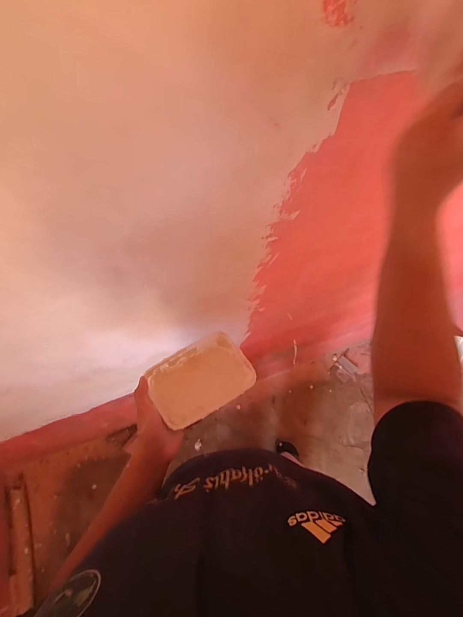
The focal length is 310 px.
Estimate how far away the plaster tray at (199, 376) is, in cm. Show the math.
Opposite edges: (154, 406), (243, 354)
Actual span ≈ 18.2 cm
Span in pixels = √((243 − 154)² + (406 − 354)²) = 103 px
Distance = focal length × actual span ÷ span in pixels = 310 × 18.2 ÷ 103 = 54.8 cm
